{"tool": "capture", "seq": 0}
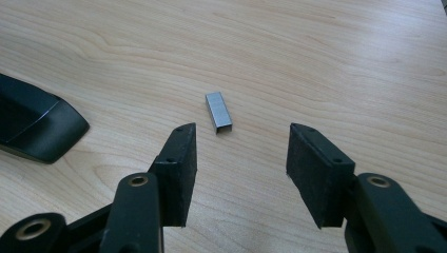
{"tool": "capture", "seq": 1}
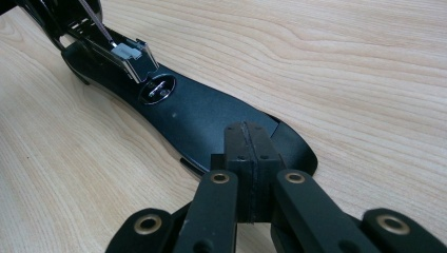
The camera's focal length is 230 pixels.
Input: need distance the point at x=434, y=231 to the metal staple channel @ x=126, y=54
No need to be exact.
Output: Approximately 17 centimeters.
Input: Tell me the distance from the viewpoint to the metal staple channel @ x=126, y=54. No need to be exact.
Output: Approximately 14 centimeters.
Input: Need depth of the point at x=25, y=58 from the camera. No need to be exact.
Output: Approximately 26 centimeters.
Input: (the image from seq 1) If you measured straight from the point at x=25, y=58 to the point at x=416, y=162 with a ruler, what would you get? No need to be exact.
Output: Approximately 36 centimeters.
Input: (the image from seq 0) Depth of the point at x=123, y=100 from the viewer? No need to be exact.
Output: Approximately 19 centimeters.
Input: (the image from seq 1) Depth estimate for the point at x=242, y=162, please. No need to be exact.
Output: Approximately 7 centimeters.
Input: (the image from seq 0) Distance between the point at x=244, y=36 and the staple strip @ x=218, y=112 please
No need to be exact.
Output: Approximately 12 centimeters.
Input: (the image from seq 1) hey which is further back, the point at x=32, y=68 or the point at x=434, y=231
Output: The point at x=32, y=68.
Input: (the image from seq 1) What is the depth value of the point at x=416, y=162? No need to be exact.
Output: Approximately 11 centimeters.
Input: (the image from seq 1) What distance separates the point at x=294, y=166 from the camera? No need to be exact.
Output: Approximately 9 centimeters.
